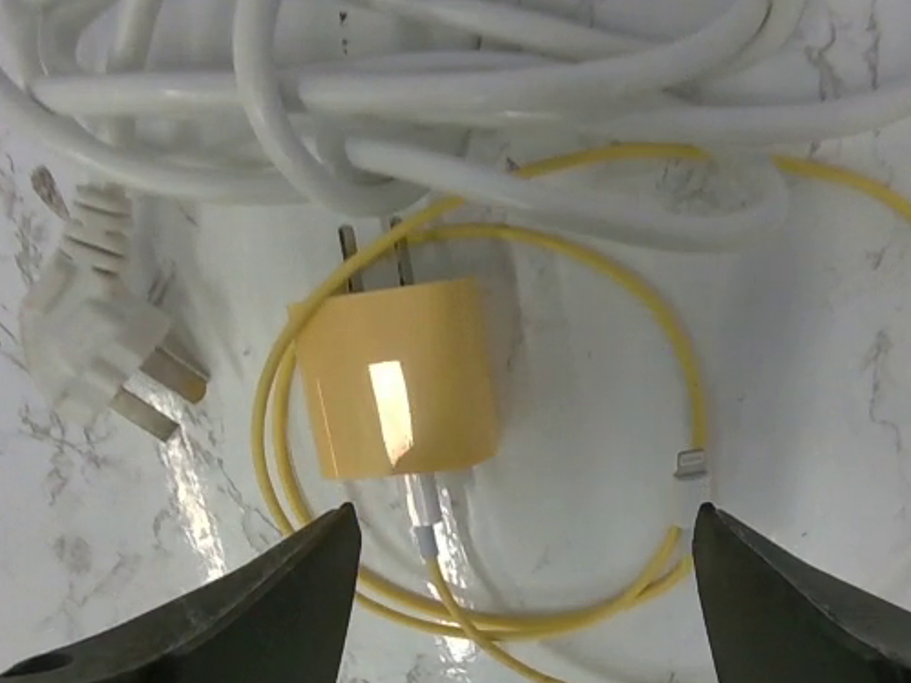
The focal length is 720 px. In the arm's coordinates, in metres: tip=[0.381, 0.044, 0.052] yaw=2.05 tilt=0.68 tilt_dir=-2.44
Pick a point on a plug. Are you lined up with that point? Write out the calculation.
Plug: pixel (92, 335)
Going straight down, the gripper lands at: (551, 480)
Error right in the picture ≈ -0.103 m
Error up in the picture ≈ 0.039 m
Picture right, in the arm's axes = (cos(yaw), sin(yaw)) = (cos(2.05), sin(2.05)) = (-0.461, 0.887)
Picture up, in the arm's axes = (-sin(yaw), cos(yaw)) = (-0.887, -0.461)
Move = error right × picture right + error up × picture up = -0.103 × (-0.461, 0.887) + 0.039 × (-0.887, -0.461) = (0.013, -0.109) m
Target = tip + move = (0.381, 0.044) + (0.013, -0.109) = (0.394, -0.065) m
Distance to move = √(0.013² + (-0.109)²) = 0.110 m
Lined up (within 0.02 m)? 0.110 ≥ 0.02, so no
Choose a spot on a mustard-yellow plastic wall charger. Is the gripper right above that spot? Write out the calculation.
Mustard-yellow plastic wall charger: pixel (393, 362)
Going straight down, the gripper lands at: (551, 480)
Error right in the picture ≈ -0.030 m
Error up in the picture ≈ 0.034 m
Picture right, in the arm's axes = (cos(yaw), sin(yaw)) = (cos(2.05), sin(2.05)) = (-0.461, 0.887)
Picture up, in the arm's axes = (-sin(yaw), cos(yaw)) = (-0.887, -0.461)
Move = error right × picture right + error up × picture up = -0.030 × (-0.461, 0.887) + 0.034 × (-0.887, -0.461) = (-0.016, -0.042) m
Target = tip + move = (0.381, 0.044) + (-0.016, -0.042) = (0.365, 0.002) m
Distance to move = √((-0.016)² + (-0.042)²) = 0.045 m
Lined up (within 0.02 m)? 0.045 ≥ 0.02, so no
